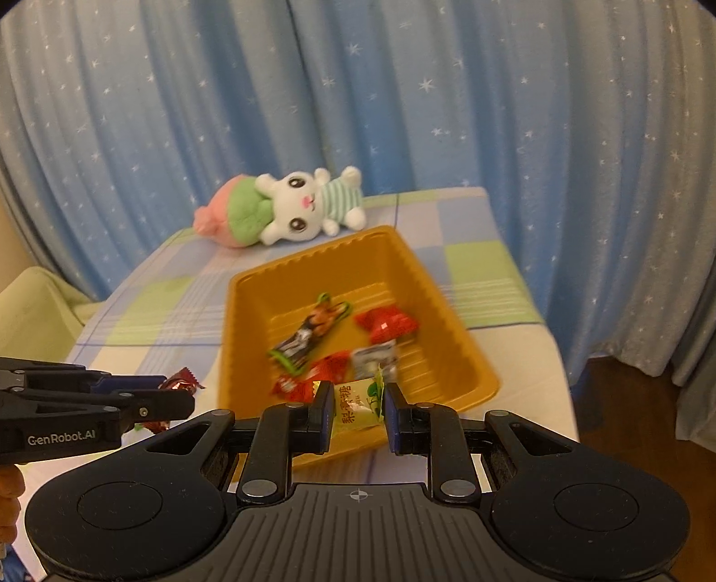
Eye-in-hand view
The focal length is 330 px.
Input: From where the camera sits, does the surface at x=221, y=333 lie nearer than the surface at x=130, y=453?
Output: no
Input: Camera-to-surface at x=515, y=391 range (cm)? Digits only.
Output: 27.2
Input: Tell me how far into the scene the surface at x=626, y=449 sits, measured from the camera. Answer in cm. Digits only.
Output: 74.1
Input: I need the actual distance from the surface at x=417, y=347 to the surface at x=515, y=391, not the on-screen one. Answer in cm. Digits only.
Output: 10.9
